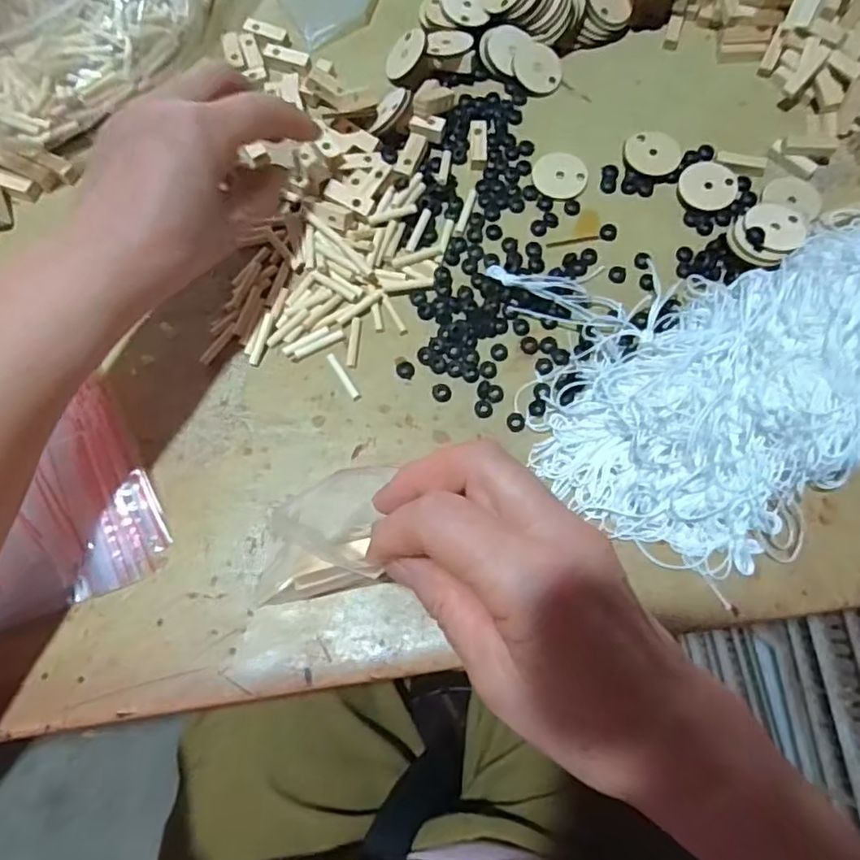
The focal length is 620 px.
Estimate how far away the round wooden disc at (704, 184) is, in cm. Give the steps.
Edge pixels: (677, 186), (738, 186)
Actual span ≈ 3.8 cm
Span in the image = 738 - 677 = 61 px
Distance = focal length * actual span / span in the image = 620 * 3.8 / 61 = 38.6 cm
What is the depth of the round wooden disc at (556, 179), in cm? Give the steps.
Edge pixels: (531, 175), (588, 175)
Actual span ≈ 3.6 cm
Span in the image = 588 - 531 = 57 px
Distance = focal length * actual span / span in the image = 620 * 3.6 / 57 = 39.2 cm
